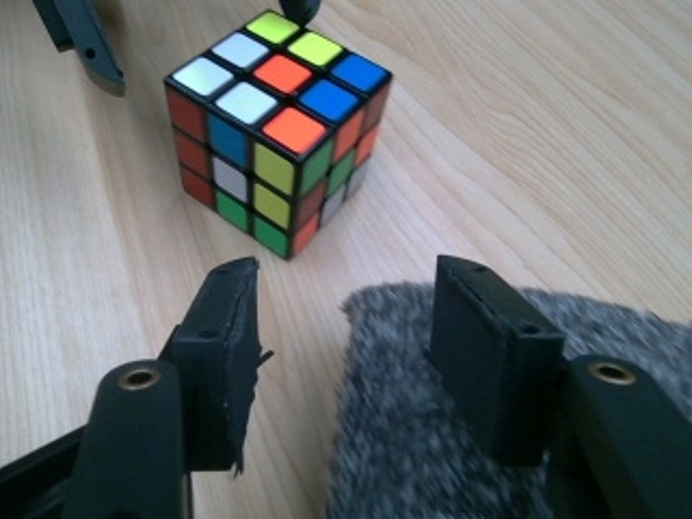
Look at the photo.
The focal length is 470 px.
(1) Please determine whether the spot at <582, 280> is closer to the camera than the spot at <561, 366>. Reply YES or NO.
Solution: NO
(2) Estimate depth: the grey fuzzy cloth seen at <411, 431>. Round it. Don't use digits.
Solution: Thirteen centimetres
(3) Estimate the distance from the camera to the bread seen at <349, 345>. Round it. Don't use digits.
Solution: Not in this picture
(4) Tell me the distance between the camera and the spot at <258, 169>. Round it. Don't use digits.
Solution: Fifteen centimetres
